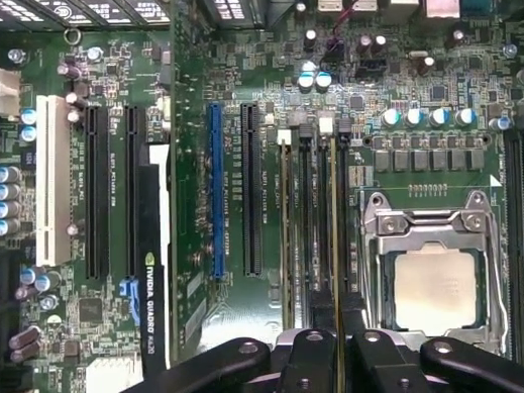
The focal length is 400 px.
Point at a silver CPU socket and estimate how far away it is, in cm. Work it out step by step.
Location: (433, 283)
Endpoints: (365, 273), (499, 271)
Size in pixels = √((499 − 365)² + (273 − 271)²) = 134 px
Real size ≈ 7.2 cm
Distance = focal length × real size ÷ size in pixels = 400 × 7.2 ÷ 134 = 21.5 cm
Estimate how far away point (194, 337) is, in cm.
16.8
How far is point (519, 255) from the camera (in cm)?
21.5
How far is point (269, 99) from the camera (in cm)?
21.8
